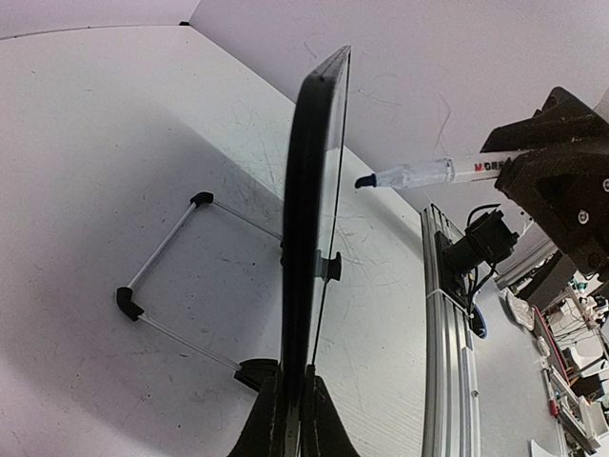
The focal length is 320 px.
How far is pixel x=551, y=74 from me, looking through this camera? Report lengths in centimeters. 49.7 centimeters
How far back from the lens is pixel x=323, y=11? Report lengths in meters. 0.616 meters
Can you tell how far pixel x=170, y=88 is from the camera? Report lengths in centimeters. 42.7 centimeters
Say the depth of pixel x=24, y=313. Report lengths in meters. 0.150 meters
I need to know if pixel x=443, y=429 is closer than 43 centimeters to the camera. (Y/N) Y
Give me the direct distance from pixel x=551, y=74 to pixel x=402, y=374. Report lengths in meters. 0.675 meters
